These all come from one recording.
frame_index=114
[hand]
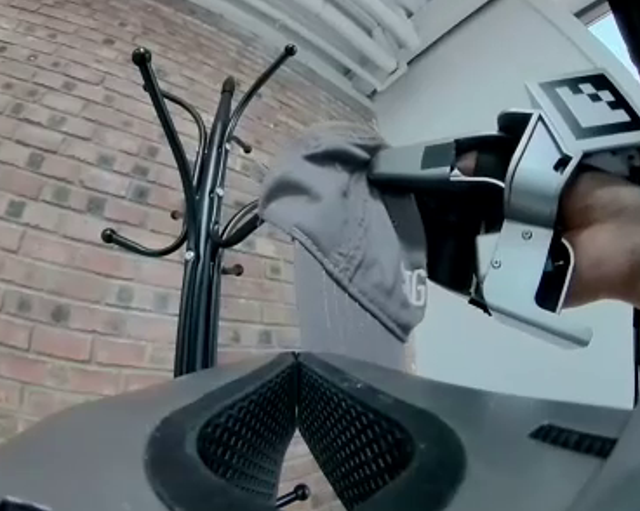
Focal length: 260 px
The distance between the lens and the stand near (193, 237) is 0.297 meters.
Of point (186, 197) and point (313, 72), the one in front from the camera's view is point (186, 197).
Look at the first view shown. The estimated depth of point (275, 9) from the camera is 0.863 meters.
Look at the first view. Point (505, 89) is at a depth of 0.972 meters.
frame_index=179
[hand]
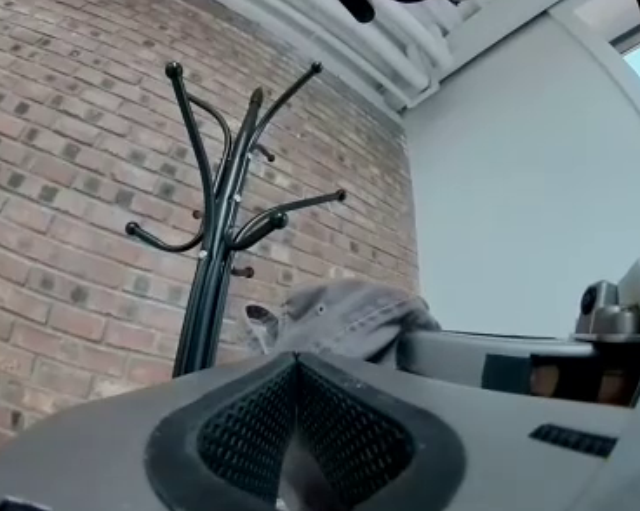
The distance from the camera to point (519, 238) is 0.926 meters.
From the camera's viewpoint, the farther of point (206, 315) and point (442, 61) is point (442, 61).
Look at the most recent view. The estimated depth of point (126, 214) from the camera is 0.489 meters.
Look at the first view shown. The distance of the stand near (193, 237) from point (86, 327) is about 0.336 meters.
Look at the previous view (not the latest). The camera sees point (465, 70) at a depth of 1.131 meters.
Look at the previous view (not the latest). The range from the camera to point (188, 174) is 0.286 meters.
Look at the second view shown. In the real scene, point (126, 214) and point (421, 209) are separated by 1.267 meters, point to point.
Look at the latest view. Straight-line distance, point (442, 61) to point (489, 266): 0.986 meters.
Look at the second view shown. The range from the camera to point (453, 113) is 1.311 meters.
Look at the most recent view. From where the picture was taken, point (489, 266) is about 0.989 meters away.
